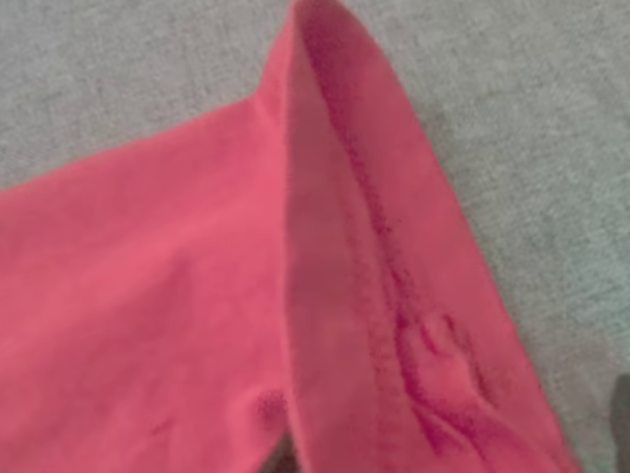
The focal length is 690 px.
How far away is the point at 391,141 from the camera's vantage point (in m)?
0.118

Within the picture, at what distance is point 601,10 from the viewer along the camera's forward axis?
0.421ft

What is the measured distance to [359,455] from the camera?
0.086 metres

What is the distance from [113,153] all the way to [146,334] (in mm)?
36

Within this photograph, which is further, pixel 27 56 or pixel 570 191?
pixel 27 56

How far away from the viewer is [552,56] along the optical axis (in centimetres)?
12.6

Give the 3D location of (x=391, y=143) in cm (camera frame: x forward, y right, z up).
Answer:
(11.8, 1.3, 1.5)

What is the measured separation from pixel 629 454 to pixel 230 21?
116 millimetres

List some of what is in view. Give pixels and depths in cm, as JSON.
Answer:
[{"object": "raised red hem", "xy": [419, 344], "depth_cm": 9.8}]

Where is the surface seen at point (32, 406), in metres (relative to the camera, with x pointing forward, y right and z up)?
(0.108, -0.041, -0.025)

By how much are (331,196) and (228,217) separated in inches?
0.75

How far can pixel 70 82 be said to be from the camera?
0.156m

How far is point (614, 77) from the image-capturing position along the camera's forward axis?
0.119 m

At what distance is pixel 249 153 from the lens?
0.125 m

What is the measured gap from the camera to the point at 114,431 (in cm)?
10.4

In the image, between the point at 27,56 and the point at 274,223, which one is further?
the point at 27,56

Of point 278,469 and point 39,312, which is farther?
point 39,312

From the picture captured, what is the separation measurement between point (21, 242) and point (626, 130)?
0.103 meters
